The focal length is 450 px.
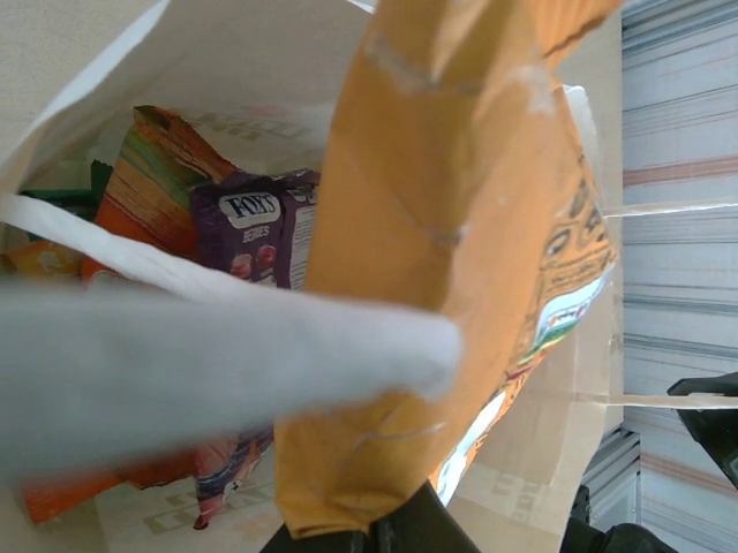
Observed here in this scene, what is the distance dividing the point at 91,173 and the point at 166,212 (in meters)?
0.059

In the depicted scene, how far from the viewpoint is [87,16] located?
28.0 centimetres

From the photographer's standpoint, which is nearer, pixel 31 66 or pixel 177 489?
pixel 177 489

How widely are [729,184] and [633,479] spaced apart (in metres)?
0.540

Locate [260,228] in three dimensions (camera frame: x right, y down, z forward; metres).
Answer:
(-0.045, -0.020, 0.196)

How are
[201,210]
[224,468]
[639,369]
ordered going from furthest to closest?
[639,369]
[224,468]
[201,210]

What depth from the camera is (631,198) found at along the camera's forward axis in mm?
811

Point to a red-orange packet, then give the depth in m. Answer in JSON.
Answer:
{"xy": [144, 190], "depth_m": 0.192}

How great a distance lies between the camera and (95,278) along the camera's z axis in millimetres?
180

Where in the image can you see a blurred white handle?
(219,369)

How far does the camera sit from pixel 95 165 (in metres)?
0.221

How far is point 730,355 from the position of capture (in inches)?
28.31

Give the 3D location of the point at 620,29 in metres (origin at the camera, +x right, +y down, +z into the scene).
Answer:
(0.424, -0.404, 0.735)

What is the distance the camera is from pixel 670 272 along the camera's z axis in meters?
0.773

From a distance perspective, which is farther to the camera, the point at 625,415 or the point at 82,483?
the point at 625,415

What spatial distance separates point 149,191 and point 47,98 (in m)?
0.141

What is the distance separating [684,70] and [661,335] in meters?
0.448

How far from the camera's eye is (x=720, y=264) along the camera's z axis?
71.8 cm

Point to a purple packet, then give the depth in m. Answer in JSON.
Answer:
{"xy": [260, 230], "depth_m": 0.197}

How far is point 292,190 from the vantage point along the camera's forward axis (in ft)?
0.740
